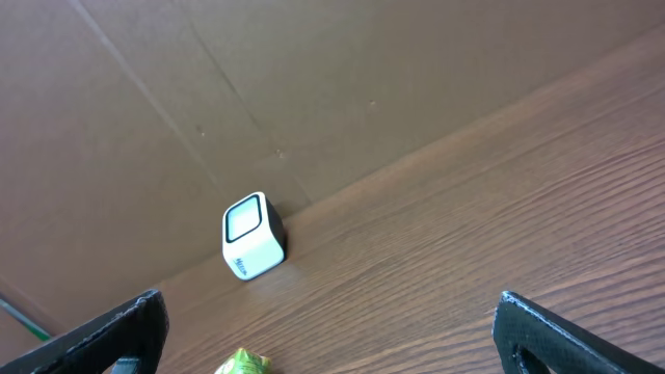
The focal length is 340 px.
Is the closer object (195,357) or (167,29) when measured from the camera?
(195,357)

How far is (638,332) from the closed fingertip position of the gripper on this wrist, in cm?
24.3

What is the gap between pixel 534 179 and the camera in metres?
0.390

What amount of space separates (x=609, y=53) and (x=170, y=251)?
0.907 metres

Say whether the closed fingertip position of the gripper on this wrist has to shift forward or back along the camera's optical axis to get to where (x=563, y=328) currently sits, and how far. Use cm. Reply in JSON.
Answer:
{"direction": "back", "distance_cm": 2.5}

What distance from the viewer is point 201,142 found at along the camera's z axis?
0.634 meters

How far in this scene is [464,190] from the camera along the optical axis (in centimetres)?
44.3

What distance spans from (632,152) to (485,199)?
0.486 ft

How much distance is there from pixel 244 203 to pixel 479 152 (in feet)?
1.294

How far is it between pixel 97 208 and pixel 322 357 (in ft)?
2.055

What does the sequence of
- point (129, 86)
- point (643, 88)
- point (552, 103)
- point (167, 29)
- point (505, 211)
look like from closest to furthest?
point (505, 211), point (643, 88), point (552, 103), point (167, 29), point (129, 86)

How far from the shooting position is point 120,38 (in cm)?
56.0

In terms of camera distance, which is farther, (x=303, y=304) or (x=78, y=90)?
(x=78, y=90)

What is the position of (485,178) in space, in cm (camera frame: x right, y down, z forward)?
(20.5, -1.0, 44.1)

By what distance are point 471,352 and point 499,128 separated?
1.243ft

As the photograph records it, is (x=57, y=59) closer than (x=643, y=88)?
No

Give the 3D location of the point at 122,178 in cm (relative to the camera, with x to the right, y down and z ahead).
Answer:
(-41.9, -1.5, 67.6)

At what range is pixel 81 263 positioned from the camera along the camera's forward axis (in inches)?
30.84

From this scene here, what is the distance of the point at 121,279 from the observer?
798 millimetres

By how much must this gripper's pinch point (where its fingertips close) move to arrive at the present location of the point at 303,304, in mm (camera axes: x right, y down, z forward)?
(-32, 115, 329)

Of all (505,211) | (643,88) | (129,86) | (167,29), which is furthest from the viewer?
(129,86)

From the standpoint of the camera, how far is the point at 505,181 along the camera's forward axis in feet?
1.360

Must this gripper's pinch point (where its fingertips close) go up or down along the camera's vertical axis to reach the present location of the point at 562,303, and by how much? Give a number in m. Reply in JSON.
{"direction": "down", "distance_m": 0.056}

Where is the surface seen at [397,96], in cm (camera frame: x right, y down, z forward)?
(11.7, -15.4, 58.0)

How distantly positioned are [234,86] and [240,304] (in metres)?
0.362

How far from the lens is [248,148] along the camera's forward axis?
63.4cm

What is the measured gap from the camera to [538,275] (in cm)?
28.7
